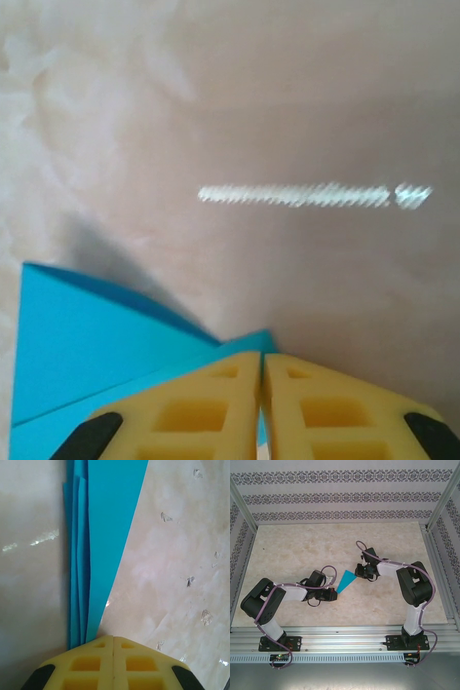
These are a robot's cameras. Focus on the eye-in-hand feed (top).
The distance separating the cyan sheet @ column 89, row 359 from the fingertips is 52 mm.
